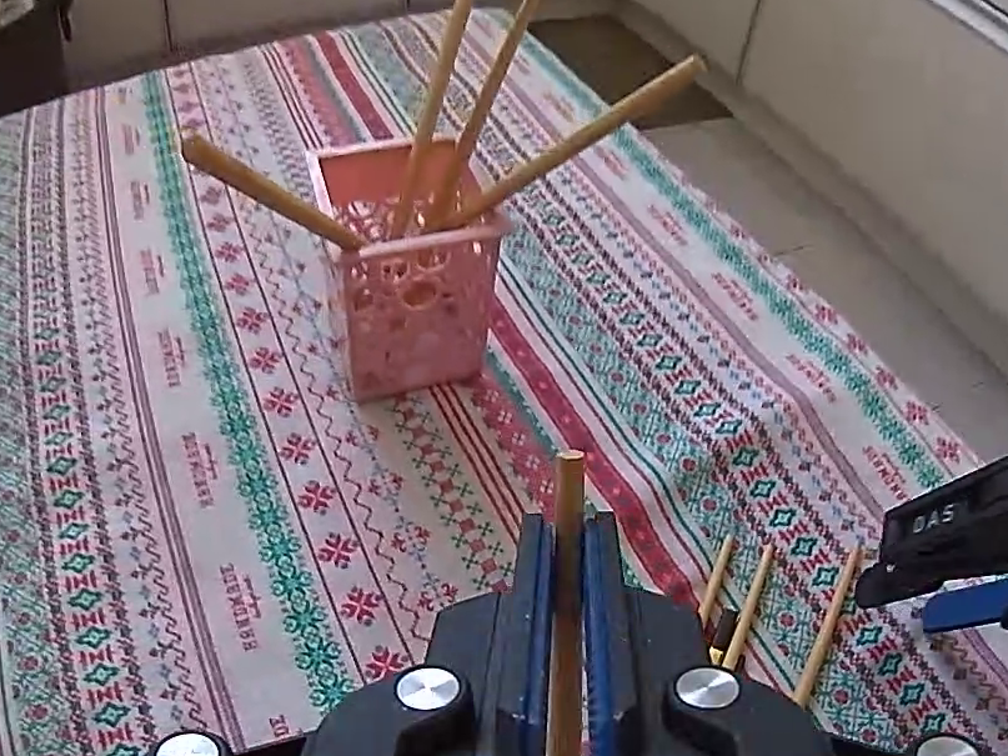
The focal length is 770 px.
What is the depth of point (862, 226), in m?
1.043
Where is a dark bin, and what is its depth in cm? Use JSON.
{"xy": [8, 71], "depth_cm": 67.7}
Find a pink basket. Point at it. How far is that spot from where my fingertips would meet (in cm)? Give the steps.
Where the fingertips would meet: at (571, 550), depth ~ 13.1 cm
Pink basket: at (410, 303), depth ~ 32.8 cm
Forward = object depth - fingertip depth = 32.8 - 13.1 = 19.7 cm
Right of the fingertips ~ -7.0 cm
Down from the fingertips ~ -5.5 cm
Distance = sqrt(forward**2 + right**2 + down**2) = sqrt(19.7**2 + (-7.0)**2 + (-5.5)**2) = 21.6 cm
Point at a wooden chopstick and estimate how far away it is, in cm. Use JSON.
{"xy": [195, 150], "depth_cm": 18.6}
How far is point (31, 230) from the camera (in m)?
0.392
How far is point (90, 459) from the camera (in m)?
0.309
